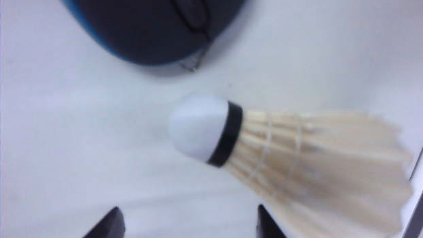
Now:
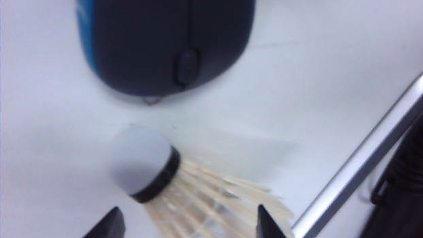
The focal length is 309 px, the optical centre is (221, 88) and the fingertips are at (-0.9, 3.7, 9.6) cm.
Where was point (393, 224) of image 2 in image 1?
out of view
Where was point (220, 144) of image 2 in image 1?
[287, 86]
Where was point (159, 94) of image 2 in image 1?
[190, 53]
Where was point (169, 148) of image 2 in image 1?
[227, 104]
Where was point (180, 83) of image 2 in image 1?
[196, 28]
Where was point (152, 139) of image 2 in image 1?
[205, 102]
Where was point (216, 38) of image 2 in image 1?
out of view
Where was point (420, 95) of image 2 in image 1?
out of view
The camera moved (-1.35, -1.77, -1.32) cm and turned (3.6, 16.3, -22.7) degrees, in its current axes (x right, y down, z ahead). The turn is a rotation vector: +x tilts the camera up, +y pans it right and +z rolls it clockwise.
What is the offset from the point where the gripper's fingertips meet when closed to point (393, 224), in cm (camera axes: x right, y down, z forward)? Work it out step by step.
Same point in image 1: out of view, so can't triangulate
Depth by eye ≈ 25.4 cm
Right of the camera ≈ 14.0 cm
Down from the camera ≈ 11.0 cm
Offset = (right, down, depth) - fingertips = (14.0, 11.0, 25.4) - (-0.9, 3.7, 9.6) = (14.9, 7.3, 15.8) cm
Between the fingers? no
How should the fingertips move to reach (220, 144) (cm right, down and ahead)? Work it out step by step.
Same point in image 1: (287, 86)
Lens distortion: small
Corrected for the turn = (287, 86) rotated by (-3.6, -16.3, 22.7) degrees = (192, 113)
Disparity in y = 113 - 144 = -31 px
Pixels from centre = 113 - 88 = 25 px
Depth = (focal length * move down - pixels from centre * move ahead) / disparity = (309 * (-1.77) - 25 * (-1.32)) / (-31) = (-546.93 - (-33)) / (-31) = -513.93 / (-31) = 16.6 cm
Right of the camera = (x - centre x) * depth / focal length = (220 - 221) * 16.6 / 309 = -0.1 cm
Down from the camera = (y - centre y) * depth / focal length = (144 - 88) * 16.6 / 309 = 3.0 cm
Offset = (right, down, depth) - fingertips = (-0.1, 3.0, 16.6) - (-0.9, 3.7, 9.6) = (0.8, -0.7, 7.0) cm
Between the fingers? no
